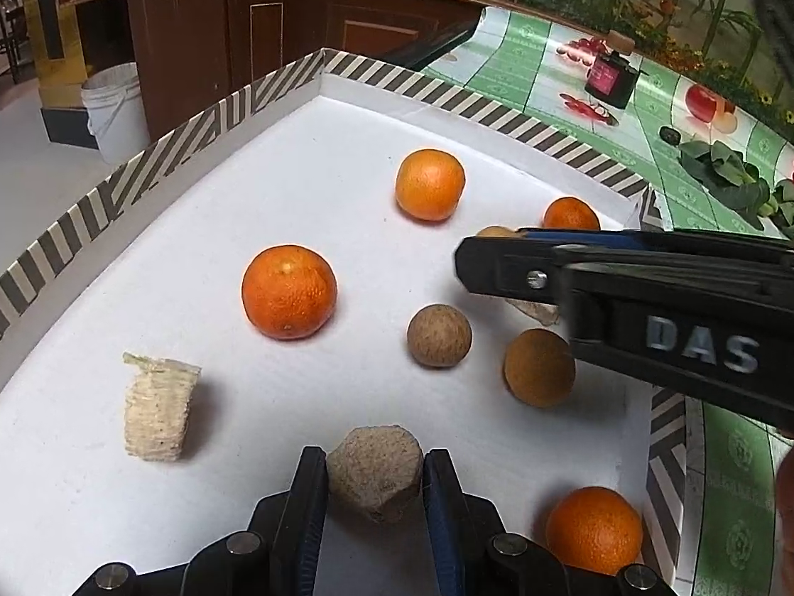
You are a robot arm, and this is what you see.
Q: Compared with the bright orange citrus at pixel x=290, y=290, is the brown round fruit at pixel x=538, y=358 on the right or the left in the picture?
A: Right
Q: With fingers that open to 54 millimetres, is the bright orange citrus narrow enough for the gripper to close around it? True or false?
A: True
